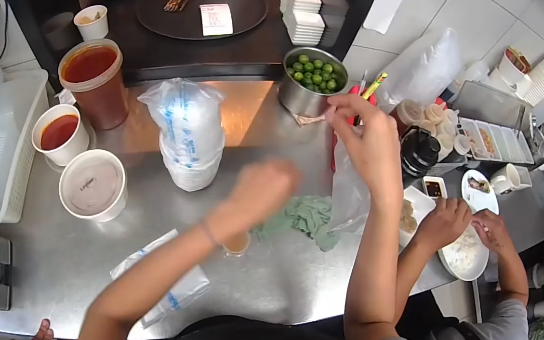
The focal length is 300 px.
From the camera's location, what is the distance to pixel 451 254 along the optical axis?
649mm

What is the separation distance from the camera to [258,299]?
1.756 feet

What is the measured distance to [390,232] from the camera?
0.309 metres

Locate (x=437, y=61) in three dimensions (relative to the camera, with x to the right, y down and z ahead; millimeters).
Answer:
(398, -267, 598)

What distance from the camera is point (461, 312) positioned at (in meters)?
1.432

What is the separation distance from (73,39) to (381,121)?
0.802 meters

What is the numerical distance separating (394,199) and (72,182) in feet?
1.744

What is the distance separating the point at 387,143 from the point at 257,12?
722 mm

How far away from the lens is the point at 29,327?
0.379 m

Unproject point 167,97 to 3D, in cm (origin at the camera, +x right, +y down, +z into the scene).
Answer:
(-13.6, -9.9, 36.6)

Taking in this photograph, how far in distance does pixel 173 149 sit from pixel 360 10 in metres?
0.533

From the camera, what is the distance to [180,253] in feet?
1.080

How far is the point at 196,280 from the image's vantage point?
20.34 inches

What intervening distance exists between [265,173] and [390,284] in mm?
221

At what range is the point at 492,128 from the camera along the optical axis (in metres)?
0.822

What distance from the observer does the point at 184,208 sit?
0.601 metres

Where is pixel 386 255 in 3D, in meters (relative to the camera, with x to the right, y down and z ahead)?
(0.137, 0.098, 0.322)

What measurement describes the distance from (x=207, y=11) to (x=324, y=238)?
2.217 ft
